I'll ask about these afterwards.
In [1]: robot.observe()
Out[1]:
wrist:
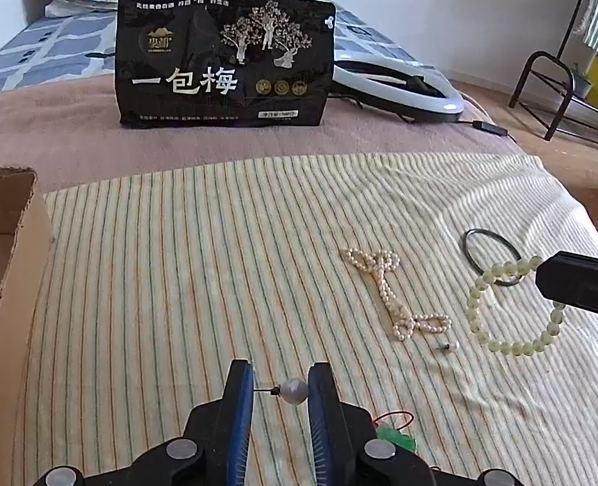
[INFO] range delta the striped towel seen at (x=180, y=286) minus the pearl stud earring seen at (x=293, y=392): 5 inches
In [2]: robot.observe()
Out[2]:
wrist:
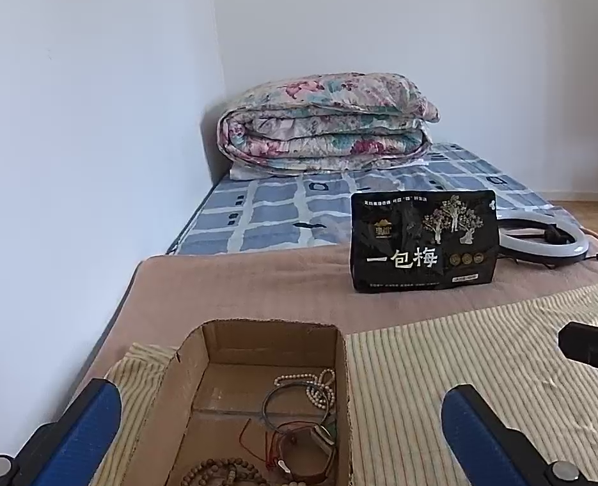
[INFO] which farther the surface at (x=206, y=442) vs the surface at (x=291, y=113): The surface at (x=291, y=113)
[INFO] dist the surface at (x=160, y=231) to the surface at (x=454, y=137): 58 inches
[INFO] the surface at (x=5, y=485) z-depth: 2 inches
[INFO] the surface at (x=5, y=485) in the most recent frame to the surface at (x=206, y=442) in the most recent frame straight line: 13 inches
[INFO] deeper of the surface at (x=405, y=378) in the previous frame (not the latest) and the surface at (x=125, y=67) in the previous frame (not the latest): The surface at (x=125, y=67) in the previous frame (not the latest)
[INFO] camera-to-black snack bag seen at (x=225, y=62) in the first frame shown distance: 15 inches
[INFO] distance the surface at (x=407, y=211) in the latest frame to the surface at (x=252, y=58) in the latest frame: 53 inches
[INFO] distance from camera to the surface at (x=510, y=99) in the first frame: 76 inches
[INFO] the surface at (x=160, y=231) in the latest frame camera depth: 33 inches
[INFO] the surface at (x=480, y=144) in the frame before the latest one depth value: 21 inches
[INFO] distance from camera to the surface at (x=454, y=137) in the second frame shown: 69 inches
